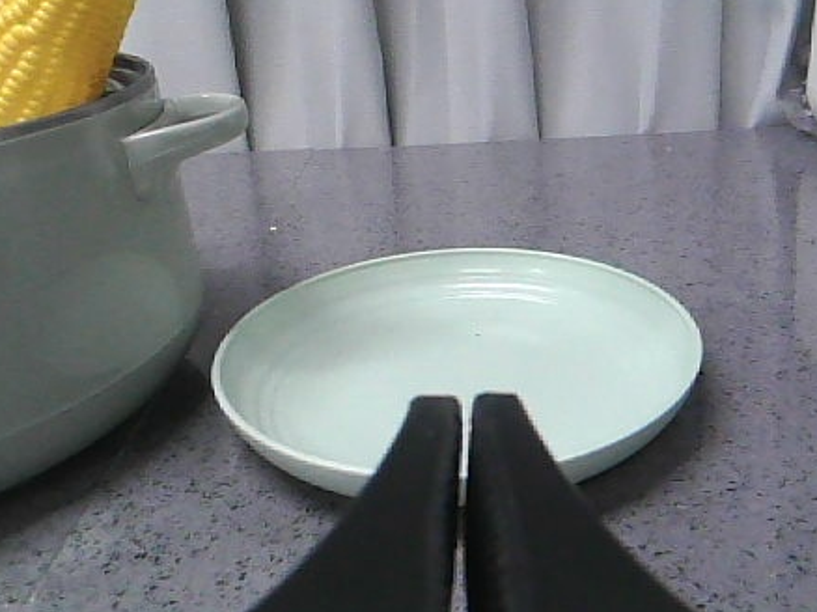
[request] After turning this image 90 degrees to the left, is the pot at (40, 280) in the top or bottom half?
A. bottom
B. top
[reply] A
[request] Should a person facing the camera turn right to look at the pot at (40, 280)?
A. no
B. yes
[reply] B
